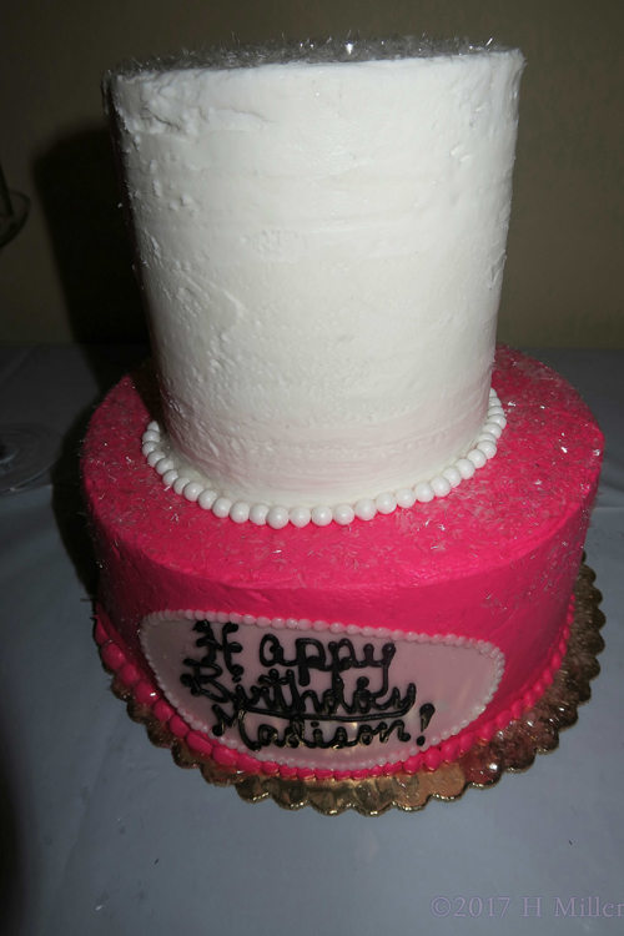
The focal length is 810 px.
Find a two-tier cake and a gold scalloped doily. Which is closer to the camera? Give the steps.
Two-tier cake: pixel (333, 414), depth: about 36.2 cm
Gold scalloped doily: pixel (446, 775), depth: about 43.8 cm
Compare the depths: 36.2 < 43.8
Answer: two-tier cake
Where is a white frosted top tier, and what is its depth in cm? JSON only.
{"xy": [322, 265], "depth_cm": 32.4}
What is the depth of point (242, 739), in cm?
43.0
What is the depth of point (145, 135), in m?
0.324
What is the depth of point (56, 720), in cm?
48.7
